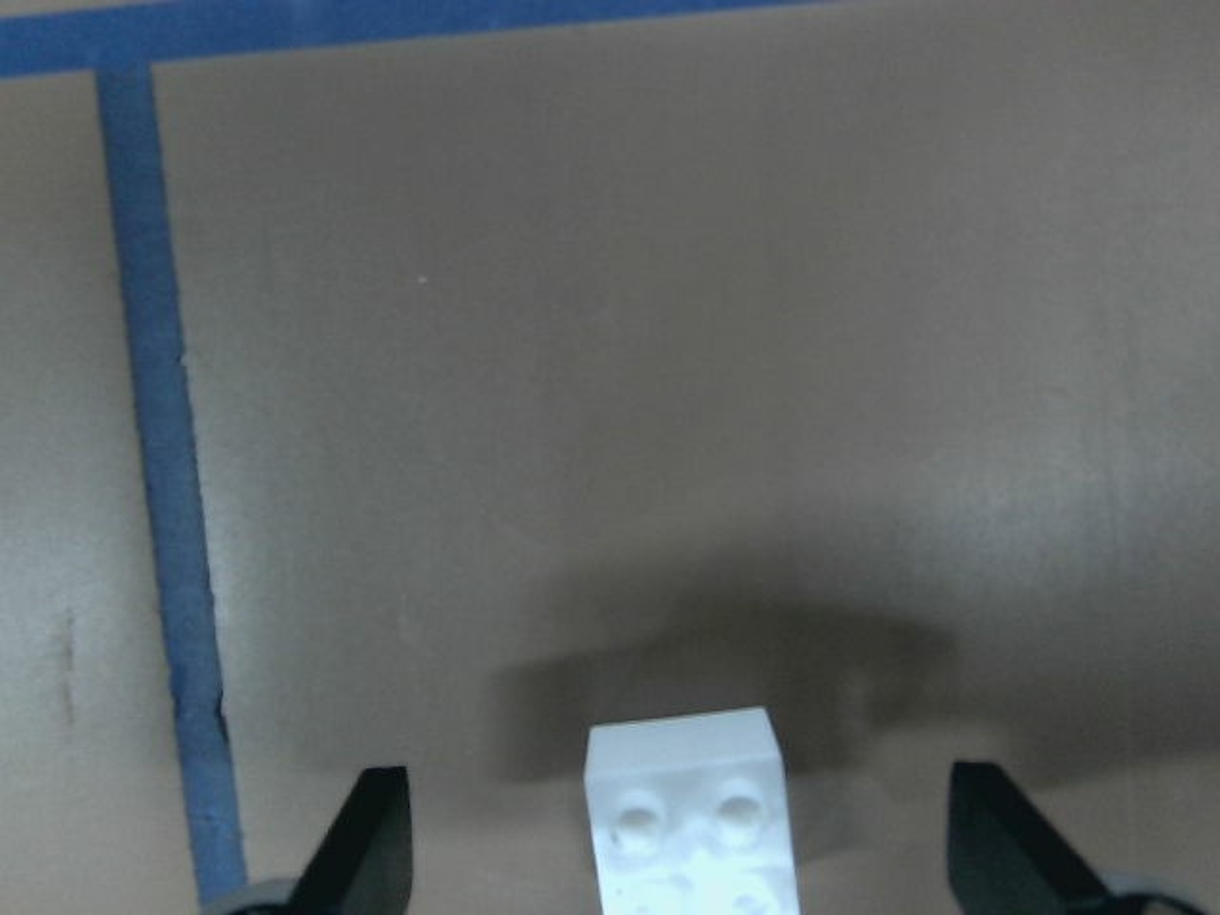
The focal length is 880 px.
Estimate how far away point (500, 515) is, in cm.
15.9
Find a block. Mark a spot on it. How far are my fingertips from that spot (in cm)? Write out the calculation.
Where the fingertips would meet: at (683, 778), depth ~ 16.0 cm
Block: at (683, 792), depth ~ 14.4 cm
Ahead = object depth - fingertip depth = 14.4 - 16.0 = -1.6 cm
Right of the fingertips ~ -0.1 cm
Down from the fingertips ~ -0.4 cm
Total distance = sqrt(ahead**2 + right**2 + down**2) = sqrt((-1.6)**2 + (-0.1)**2 + (-0.4)**2) = 1.7 cm
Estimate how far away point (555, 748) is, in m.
0.16
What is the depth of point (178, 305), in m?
0.16
